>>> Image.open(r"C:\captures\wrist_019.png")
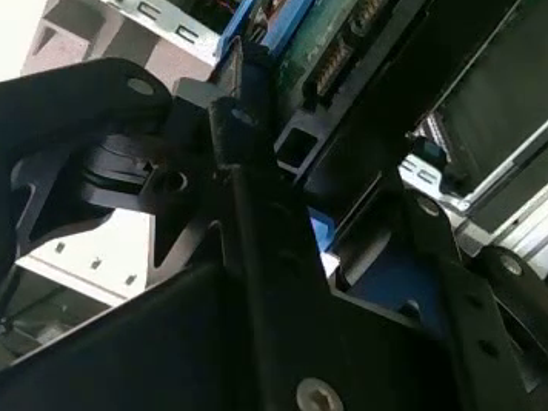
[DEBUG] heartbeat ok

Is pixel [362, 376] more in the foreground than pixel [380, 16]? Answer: yes
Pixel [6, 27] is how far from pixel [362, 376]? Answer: I get 0.494 m.
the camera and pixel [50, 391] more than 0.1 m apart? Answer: no
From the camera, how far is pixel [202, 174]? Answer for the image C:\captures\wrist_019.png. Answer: The camera is 0.110 m from pixel [202, 174].
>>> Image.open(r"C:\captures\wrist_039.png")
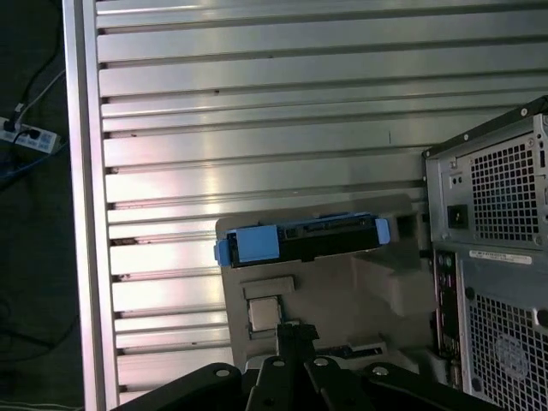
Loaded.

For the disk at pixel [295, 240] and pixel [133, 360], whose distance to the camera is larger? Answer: Pixel [133, 360], it's more distant.
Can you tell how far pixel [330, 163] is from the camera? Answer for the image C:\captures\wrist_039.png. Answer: It's about 0.382 m away.
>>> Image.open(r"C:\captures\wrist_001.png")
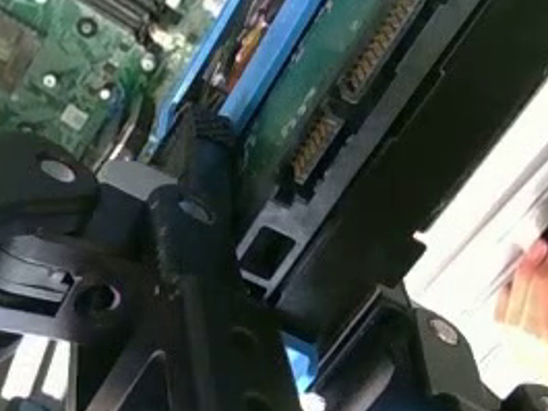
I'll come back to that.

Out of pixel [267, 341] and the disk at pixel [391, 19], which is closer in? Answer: Going with pixel [267, 341].
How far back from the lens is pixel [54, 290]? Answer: Its depth is about 0.107 m.
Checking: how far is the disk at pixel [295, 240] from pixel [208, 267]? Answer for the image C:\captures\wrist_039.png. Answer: I'd say 0.181 m.
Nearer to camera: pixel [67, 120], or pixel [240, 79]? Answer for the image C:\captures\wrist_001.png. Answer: Pixel [240, 79] is nearer.
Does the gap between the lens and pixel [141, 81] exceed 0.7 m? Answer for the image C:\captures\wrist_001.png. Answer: no
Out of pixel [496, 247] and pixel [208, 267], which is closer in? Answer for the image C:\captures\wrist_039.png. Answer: Pixel [496, 247] is in front.
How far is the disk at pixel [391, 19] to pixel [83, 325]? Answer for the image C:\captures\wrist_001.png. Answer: roughly 0.060 m
